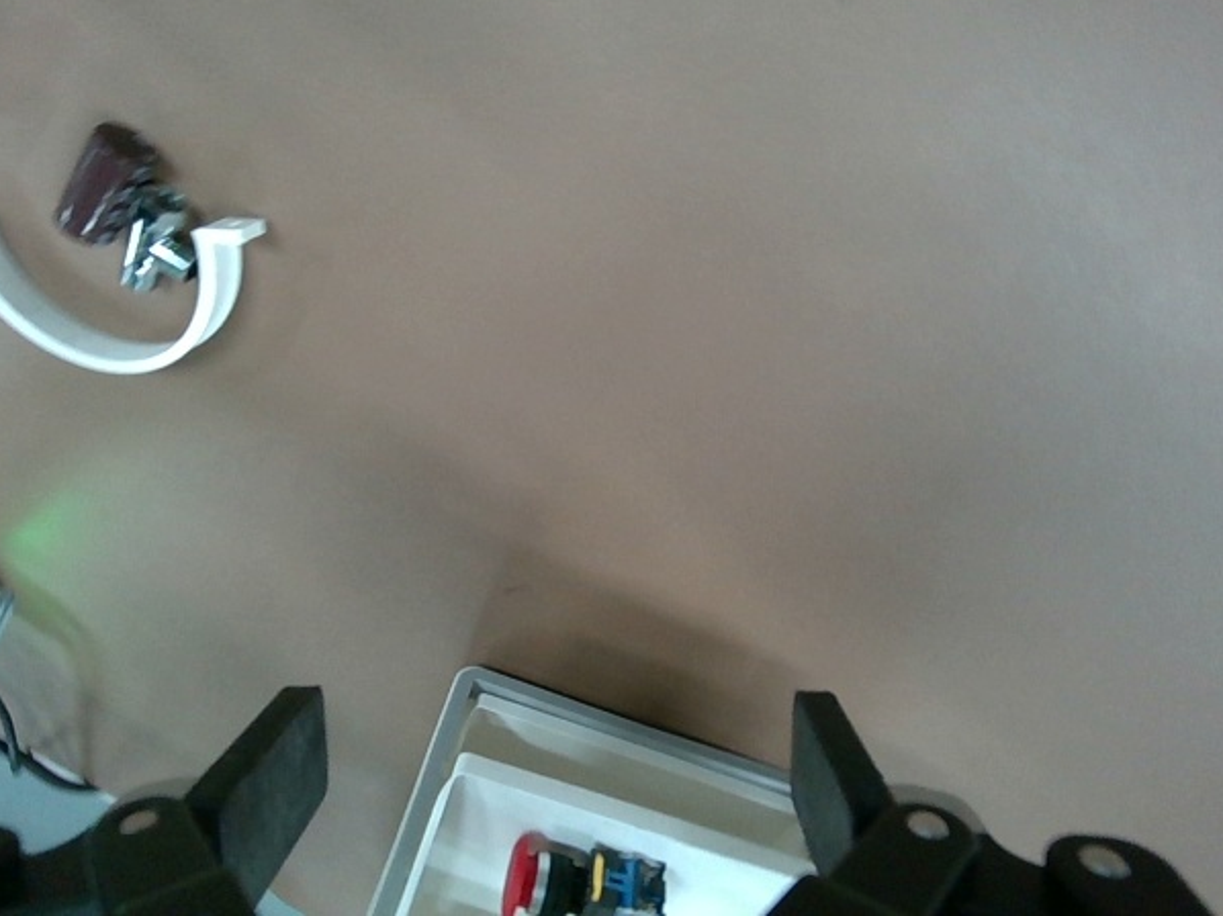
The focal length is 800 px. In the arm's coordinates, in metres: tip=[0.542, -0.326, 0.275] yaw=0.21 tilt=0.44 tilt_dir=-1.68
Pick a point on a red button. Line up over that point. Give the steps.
Red button: at (563, 882)
Going straight down, the gripper lands at: (662, 292)
Error right in the image ≈ -0.054 m
Error up in the image ≈ -0.367 m
Image right, in the arm's axes = (cos(yaw), sin(yaw)) = (cos(0.21), sin(0.21)) = (0.978, 0.208)
Image up, in the arm's axes = (-sin(yaw), cos(yaw)) = (-0.208, 0.978)
Move = error right × image right + error up × image up = -0.054 × (0.978, 0.208) + (-0.367) × (-0.208, 0.978) = (0.024, -0.370) m
Goal = tip + move = (0.542, -0.326) + (0.024, -0.370) = (0.566, -0.696) m
Length of the move = √(0.024² + (-0.370)²) = 0.371 m
Lined up before the move (within 0.02 m)? 0.371 ≥ 0.02, so no
